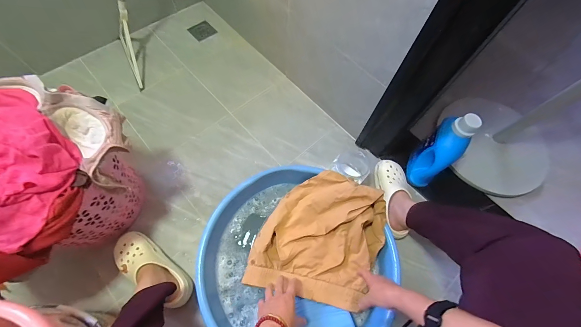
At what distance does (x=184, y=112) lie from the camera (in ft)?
3.16

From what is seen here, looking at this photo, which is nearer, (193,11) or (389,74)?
(389,74)

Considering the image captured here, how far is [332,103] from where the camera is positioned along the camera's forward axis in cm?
90.2

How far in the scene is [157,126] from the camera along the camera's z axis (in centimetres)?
92.7

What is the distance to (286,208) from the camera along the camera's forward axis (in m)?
0.67

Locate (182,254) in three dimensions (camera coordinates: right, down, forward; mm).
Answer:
(-314, 264, 741)

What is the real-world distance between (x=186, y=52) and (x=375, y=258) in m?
1.05

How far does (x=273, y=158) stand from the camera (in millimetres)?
880

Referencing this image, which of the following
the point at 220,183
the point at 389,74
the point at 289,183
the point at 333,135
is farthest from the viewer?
the point at 333,135

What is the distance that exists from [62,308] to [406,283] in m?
0.88

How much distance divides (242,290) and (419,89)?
0.66m

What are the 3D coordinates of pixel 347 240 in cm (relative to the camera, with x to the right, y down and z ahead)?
(13.8, 18.5, 61.3)

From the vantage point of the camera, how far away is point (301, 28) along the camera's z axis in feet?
2.61

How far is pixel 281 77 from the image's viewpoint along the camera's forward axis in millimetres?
1019

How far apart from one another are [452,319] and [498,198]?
0.67 metres

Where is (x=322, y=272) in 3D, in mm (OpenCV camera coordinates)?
(75, 261, 607)

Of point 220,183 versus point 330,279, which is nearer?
point 330,279

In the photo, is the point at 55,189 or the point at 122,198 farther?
the point at 122,198

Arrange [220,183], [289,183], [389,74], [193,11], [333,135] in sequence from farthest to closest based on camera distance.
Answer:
[193,11] → [333,135] → [220,183] → [289,183] → [389,74]

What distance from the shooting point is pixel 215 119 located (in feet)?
3.11

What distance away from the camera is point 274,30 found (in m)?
0.91

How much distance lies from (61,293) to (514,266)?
43.28 inches

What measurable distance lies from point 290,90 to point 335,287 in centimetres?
71.5
